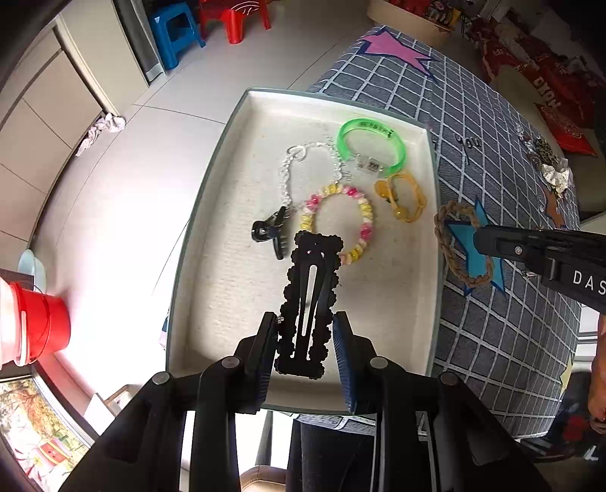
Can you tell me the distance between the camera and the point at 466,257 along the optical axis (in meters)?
0.217

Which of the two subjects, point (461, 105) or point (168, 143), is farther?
point (168, 143)

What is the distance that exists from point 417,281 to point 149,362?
0.885 metres

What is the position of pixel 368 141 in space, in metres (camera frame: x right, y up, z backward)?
(0.068, 0.129, -0.226)

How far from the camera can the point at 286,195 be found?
0.203 m

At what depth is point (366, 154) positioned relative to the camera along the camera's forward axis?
0.728 ft

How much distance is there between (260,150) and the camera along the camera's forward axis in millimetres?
214

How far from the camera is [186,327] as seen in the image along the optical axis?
0.170m

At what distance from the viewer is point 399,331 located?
19.0 centimetres

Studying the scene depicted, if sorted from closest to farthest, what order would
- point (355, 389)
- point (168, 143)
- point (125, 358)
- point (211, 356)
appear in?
point (355, 389) → point (211, 356) → point (125, 358) → point (168, 143)

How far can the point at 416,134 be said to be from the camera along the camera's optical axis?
0.221 meters

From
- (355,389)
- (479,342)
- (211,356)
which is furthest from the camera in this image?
(479,342)

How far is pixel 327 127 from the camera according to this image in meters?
0.227

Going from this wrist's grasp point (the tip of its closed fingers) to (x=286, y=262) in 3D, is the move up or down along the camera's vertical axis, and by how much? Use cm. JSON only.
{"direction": "up", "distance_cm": 3.2}

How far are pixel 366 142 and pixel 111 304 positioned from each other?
38.50 inches

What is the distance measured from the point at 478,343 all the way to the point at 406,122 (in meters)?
0.263

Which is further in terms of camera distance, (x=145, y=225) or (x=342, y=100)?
(x=145, y=225)

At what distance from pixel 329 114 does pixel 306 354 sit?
0.237 metres

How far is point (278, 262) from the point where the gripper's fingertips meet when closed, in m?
0.073

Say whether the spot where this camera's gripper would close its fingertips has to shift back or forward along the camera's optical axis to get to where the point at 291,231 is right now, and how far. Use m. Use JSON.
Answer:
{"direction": "forward", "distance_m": 0.067}

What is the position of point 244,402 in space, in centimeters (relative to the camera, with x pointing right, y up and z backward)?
(-2.1, -4.9, -6.7)

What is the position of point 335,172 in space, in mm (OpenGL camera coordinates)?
(28, 83, -213)

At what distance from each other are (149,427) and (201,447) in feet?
0.062

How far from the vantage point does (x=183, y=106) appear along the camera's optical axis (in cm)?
84.3

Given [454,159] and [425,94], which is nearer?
[454,159]

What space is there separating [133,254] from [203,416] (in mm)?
906

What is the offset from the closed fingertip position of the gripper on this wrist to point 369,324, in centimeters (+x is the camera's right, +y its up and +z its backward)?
(5.4, -2.1, -5.8)
